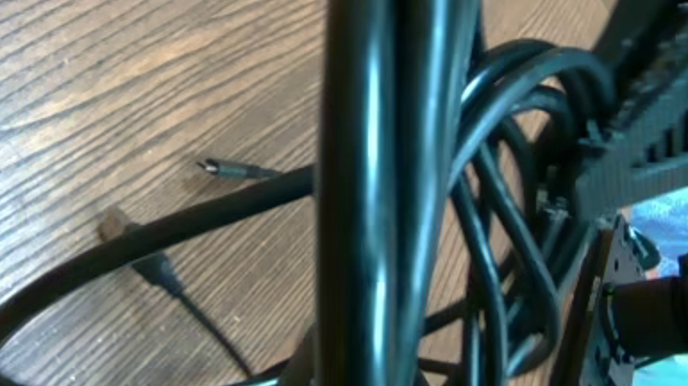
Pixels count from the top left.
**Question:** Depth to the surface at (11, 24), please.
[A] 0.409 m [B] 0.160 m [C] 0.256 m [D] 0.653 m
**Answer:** C

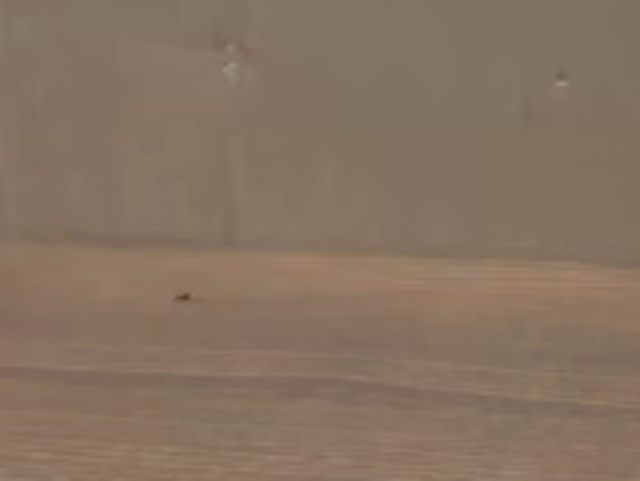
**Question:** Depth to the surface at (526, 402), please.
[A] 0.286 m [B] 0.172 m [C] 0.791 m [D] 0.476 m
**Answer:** D

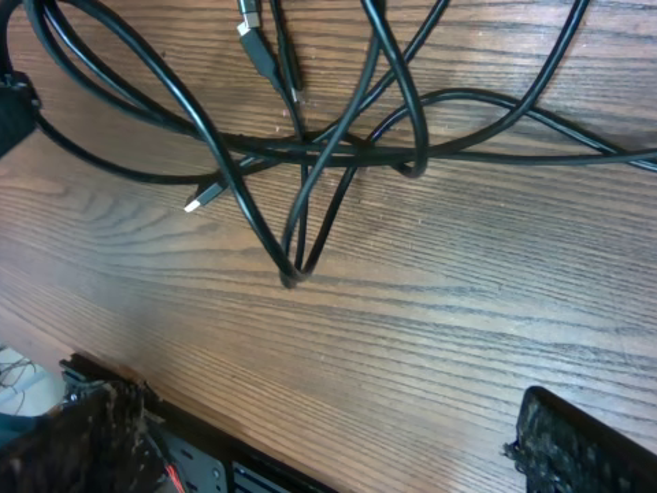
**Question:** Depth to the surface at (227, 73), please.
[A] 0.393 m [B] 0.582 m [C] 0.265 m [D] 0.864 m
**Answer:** C

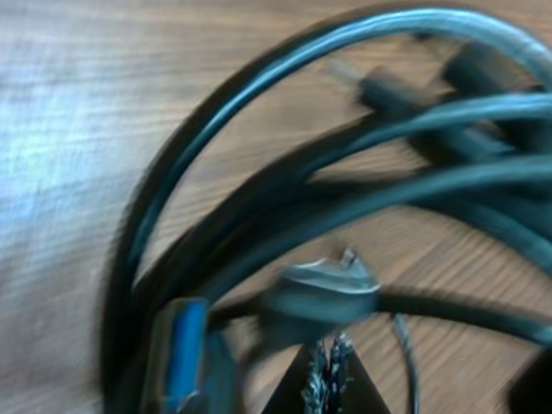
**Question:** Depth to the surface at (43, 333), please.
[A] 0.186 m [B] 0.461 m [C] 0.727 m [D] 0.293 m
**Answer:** A

